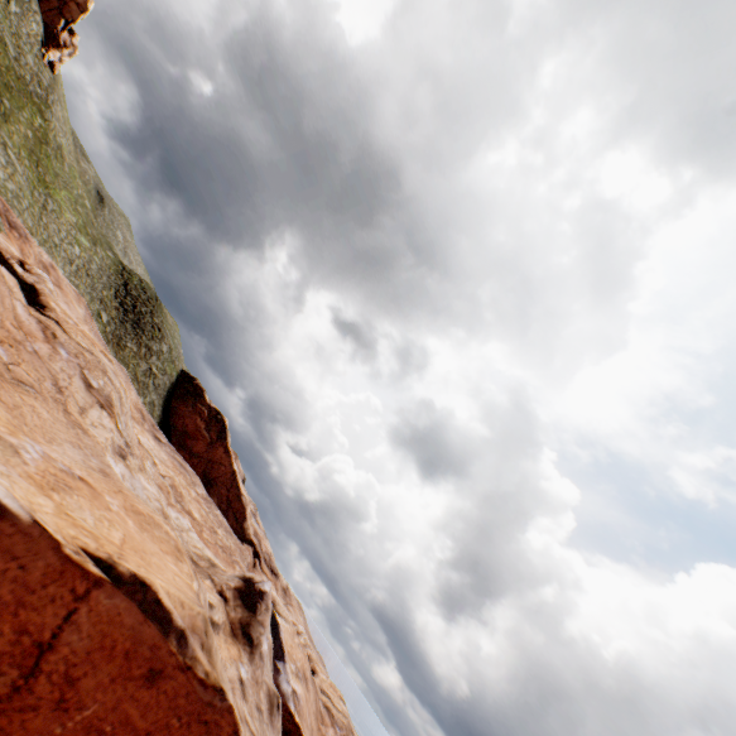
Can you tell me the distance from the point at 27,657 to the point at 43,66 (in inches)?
2812

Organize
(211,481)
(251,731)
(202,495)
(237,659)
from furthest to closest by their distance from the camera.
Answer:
(211,481), (202,495), (237,659), (251,731)

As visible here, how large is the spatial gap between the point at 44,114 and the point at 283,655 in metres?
62.4

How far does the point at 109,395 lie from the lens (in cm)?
2063

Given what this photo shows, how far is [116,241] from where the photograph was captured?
74.4m

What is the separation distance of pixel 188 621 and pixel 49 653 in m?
2.93

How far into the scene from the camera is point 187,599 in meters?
10.9

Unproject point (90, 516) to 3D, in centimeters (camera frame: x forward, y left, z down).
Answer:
(1085, 736, 393)

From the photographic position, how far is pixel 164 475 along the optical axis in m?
33.1

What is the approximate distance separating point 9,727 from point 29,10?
74.2 metres

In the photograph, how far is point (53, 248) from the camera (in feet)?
126

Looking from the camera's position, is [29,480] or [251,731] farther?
[251,731]

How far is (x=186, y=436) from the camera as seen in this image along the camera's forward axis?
53.4 meters

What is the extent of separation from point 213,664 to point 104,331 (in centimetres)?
4134

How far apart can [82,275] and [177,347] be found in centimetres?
1957

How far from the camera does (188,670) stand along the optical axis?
9.90m

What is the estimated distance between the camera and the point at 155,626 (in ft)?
31.1

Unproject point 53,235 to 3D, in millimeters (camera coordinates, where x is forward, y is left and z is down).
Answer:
(39236, 30160, -12712)

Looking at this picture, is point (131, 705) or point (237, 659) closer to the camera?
point (131, 705)

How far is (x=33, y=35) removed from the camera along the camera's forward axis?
50480 mm

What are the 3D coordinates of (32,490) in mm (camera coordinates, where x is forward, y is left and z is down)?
(9431, 7708, 2797)

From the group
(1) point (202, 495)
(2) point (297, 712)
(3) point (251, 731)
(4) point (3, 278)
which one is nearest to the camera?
(4) point (3, 278)

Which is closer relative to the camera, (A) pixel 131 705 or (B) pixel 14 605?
(B) pixel 14 605
